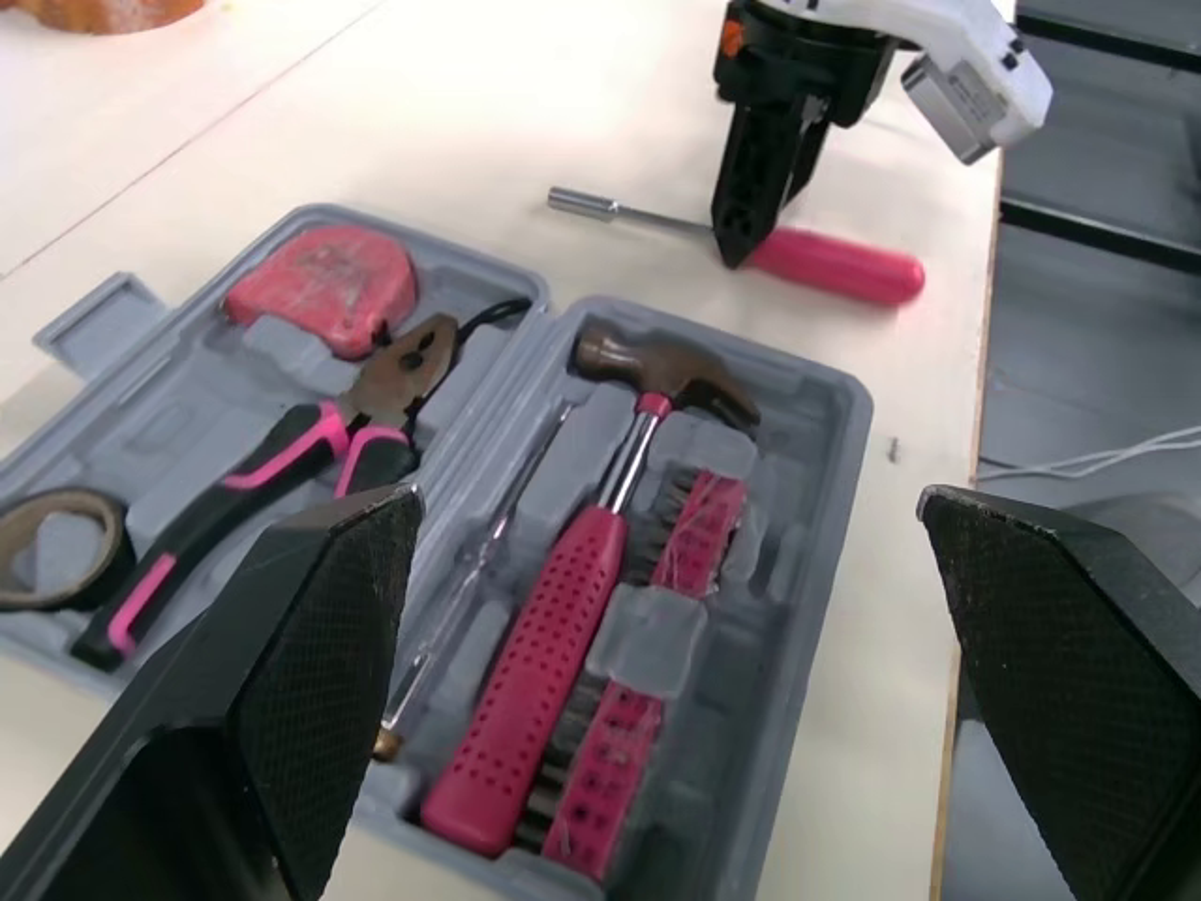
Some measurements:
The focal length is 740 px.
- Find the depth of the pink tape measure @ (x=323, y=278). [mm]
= 281
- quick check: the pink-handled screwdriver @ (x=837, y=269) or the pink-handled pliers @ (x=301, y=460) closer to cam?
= pink-handled pliers
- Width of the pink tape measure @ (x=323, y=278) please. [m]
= 0.062
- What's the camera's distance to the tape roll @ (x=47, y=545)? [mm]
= 216
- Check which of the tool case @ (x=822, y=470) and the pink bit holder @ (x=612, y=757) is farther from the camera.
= tool case
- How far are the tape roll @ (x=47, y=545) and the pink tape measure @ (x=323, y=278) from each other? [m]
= 0.128
